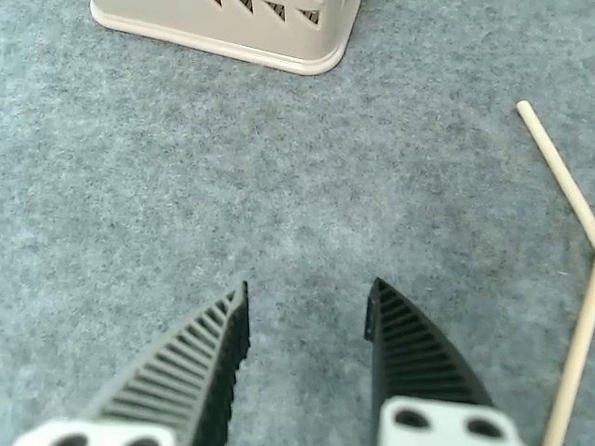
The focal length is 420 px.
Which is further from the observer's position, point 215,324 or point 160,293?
point 160,293

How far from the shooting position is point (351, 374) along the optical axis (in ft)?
0.56

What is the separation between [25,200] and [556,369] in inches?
9.69

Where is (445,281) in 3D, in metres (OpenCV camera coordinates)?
(0.064, 0.025, 0.185)

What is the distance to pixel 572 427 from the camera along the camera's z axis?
0.535ft

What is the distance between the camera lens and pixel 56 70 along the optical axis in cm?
23.0

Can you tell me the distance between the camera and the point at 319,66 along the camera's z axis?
0.733ft

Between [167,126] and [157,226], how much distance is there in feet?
0.18

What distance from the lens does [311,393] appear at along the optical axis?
16.9 cm

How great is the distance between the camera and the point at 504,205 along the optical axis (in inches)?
7.76

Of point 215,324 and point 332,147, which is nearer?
point 215,324

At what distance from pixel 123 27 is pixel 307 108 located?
0.377 feet

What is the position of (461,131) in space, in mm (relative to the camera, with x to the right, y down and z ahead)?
(82, -46, 212)

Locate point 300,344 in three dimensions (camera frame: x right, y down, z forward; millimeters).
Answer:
(1, 51, 176)

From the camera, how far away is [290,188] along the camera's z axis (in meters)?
0.20

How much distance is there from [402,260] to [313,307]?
0.04 meters

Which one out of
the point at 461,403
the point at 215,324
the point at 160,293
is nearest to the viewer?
the point at 461,403

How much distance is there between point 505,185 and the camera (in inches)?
7.92

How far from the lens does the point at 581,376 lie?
16.9 cm

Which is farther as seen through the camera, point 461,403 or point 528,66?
point 528,66

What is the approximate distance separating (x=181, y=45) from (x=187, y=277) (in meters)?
0.13

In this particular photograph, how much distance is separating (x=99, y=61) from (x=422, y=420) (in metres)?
0.24

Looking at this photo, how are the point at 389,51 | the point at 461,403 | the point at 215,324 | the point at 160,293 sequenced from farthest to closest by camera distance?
1. the point at 389,51
2. the point at 160,293
3. the point at 215,324
4. the point at 461,403
